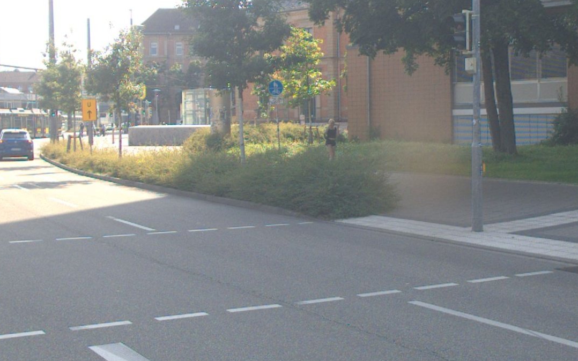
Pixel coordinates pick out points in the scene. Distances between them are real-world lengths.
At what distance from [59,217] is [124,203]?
3.06 m

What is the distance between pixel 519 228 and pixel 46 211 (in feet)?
31.6

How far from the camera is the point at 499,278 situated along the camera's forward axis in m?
9.25

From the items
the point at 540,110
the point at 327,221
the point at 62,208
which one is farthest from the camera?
the point at 540,110

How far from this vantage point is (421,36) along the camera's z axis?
25032 mm

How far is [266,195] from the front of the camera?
17.6 meters

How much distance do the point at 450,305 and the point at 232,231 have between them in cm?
660

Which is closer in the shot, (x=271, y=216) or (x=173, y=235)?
(x=173, y=235)

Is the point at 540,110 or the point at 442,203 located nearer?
the point at 442,203

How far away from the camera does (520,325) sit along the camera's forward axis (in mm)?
6970

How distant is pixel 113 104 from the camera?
3146 centimetres

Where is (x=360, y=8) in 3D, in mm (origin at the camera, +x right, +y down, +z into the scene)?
(2240, -5148, 26960)

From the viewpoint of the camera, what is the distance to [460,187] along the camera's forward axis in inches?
756

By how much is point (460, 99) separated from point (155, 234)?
91.0ft

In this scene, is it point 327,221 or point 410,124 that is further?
point 410,124

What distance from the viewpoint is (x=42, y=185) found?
1047 inches

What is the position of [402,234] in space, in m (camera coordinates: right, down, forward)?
(1.71, 0.78, 13.05)

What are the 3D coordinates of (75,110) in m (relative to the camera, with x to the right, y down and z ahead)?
(-8.93, -2.82, 36.61)

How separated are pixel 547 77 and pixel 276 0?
19289mm

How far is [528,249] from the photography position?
442 inches

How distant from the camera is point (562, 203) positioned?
15.6m

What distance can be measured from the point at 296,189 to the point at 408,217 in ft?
8.27

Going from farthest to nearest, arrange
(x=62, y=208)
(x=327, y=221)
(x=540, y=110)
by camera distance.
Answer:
(x=540, y=110) > (x=62, y=208) > (x=327, y=221)
